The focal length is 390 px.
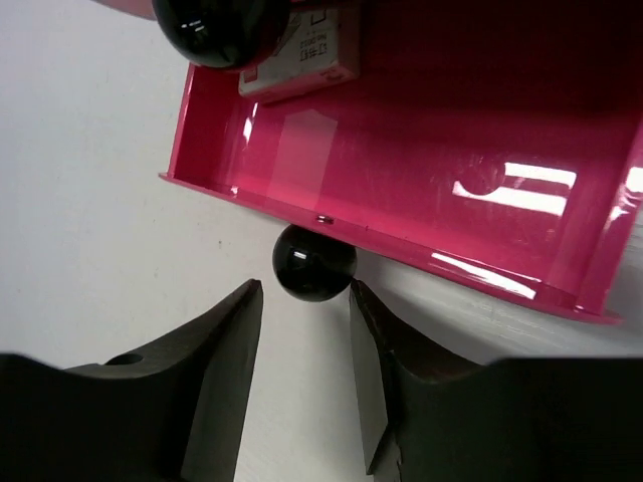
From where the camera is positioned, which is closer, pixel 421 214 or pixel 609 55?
pixel 609 55

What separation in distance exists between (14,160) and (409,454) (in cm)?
57.8

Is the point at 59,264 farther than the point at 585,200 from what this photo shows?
Yes

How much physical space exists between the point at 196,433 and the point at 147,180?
248 millimetres

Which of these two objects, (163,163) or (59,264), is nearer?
(163,163)

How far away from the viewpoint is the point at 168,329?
25.8 centimetres

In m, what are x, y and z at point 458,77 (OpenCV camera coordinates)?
(0.049, -0.061, 0.141)

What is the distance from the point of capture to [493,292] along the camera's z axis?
0.099 meters

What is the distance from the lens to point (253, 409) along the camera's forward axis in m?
0.207

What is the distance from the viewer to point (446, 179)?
144 millimetres

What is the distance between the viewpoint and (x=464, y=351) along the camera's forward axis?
14.3 cm

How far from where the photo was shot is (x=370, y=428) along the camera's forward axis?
9.2cm

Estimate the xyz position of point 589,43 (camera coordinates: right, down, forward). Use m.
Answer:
(0.081, -0.062, 0.118)

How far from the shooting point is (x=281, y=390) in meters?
0.196

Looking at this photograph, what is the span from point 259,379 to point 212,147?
0.121 meters

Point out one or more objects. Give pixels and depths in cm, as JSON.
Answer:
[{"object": "open drawer", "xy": [452, 110], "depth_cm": 14.3}, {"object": "whitish block", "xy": [301, 55], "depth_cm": 15.9}]

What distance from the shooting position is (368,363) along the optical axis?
9.5 centimetres

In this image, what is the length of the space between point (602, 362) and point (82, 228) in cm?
39.1
